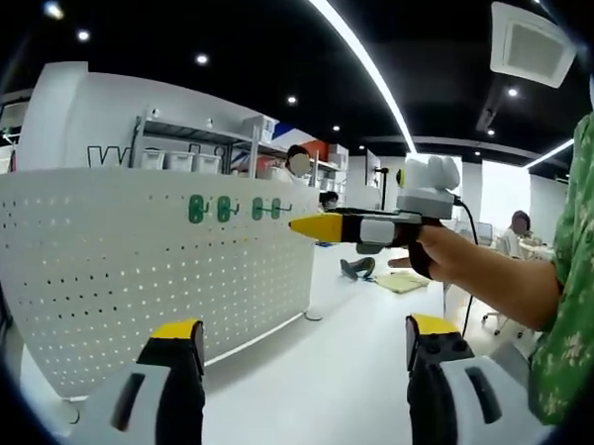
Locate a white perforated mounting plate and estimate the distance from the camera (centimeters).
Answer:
[128, 278], 21.5 centimeters

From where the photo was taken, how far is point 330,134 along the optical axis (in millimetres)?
4982

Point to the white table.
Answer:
(316, 377)

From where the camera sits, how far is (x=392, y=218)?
203mm

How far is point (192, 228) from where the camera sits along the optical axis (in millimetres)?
296

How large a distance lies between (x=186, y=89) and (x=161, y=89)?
1.264 feet

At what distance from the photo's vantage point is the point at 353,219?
0.215 m

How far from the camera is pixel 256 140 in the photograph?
2.537 meters

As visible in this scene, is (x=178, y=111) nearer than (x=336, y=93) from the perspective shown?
Yes

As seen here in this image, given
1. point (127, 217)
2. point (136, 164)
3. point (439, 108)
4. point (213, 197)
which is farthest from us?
point (439, 108)

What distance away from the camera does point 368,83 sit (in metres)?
2.604

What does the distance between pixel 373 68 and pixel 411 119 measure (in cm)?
245.0

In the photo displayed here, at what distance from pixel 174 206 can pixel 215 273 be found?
138 millimetres

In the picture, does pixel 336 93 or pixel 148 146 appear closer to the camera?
pixel 148 146

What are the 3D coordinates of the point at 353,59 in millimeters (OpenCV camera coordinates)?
(737, -2149, 2069)

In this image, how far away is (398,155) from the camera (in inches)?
215.81

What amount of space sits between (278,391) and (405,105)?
4.196 m

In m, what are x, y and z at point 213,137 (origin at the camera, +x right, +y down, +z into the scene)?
(-1.076, -1.084, 2.382)

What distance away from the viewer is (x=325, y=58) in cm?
212.2
